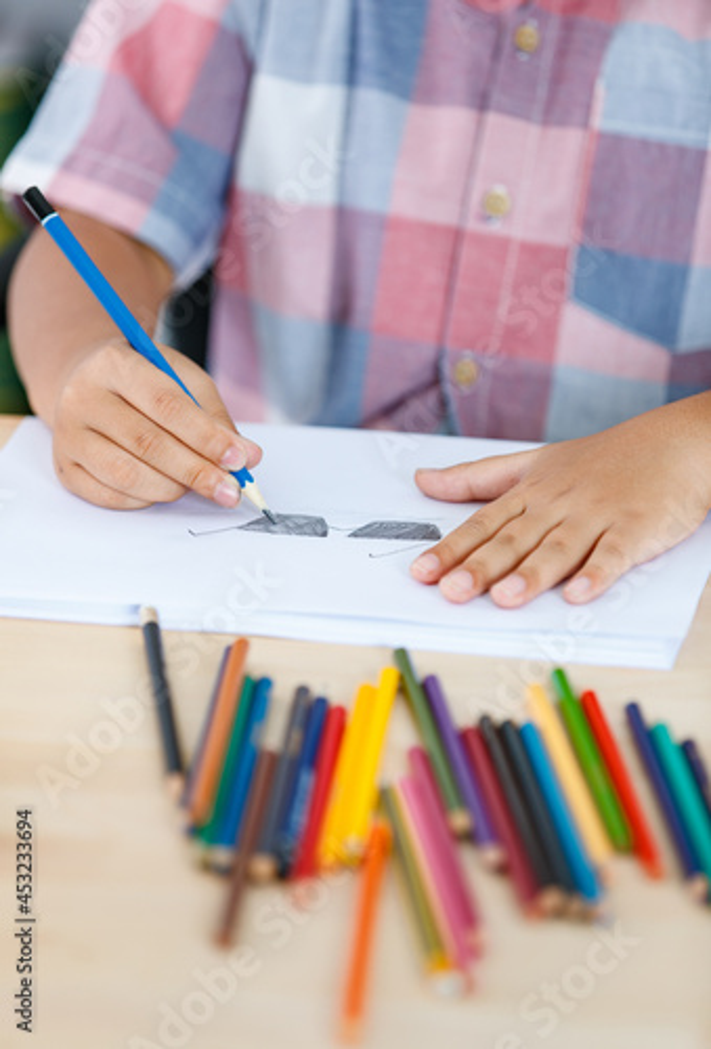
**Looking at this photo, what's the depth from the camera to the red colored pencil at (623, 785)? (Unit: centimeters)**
60 cm

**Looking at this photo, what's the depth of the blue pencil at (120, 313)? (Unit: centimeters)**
79 cm

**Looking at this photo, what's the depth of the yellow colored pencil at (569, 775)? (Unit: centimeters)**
61 cm

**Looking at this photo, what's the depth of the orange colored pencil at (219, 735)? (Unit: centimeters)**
62 cm

